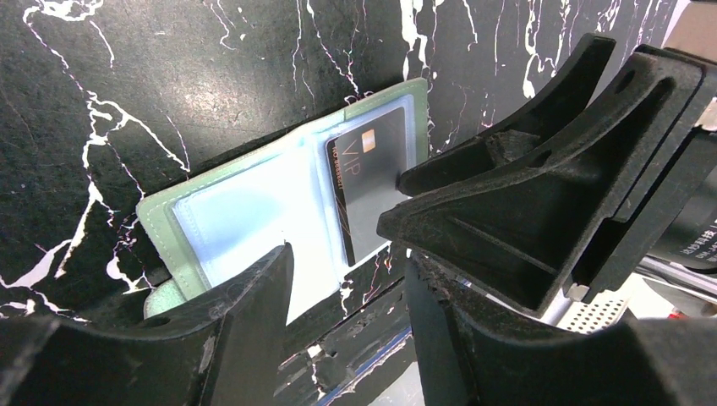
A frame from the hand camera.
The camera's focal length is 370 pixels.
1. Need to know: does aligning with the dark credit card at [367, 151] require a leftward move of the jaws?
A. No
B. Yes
A
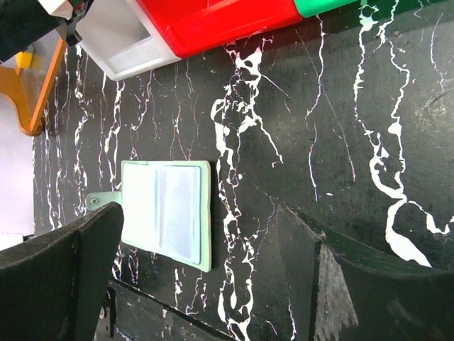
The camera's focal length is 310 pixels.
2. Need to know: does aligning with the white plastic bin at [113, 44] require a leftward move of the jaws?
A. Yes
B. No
A
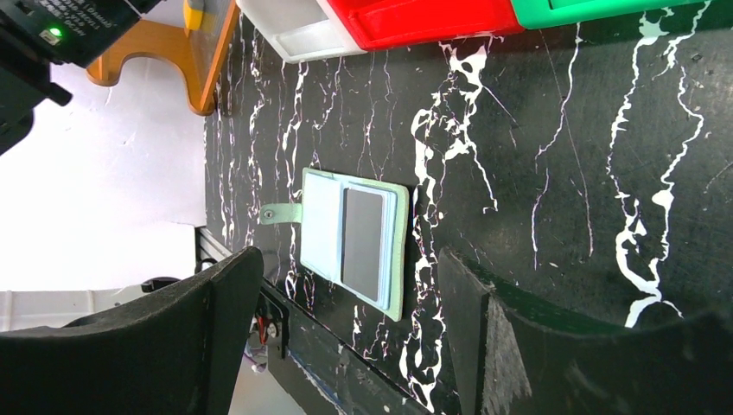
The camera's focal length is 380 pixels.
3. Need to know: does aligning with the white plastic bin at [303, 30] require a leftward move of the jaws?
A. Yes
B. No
A
